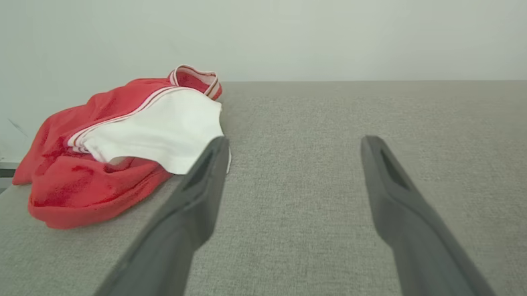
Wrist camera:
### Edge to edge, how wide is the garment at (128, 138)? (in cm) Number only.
16.7

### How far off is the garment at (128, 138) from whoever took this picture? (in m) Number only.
0.273

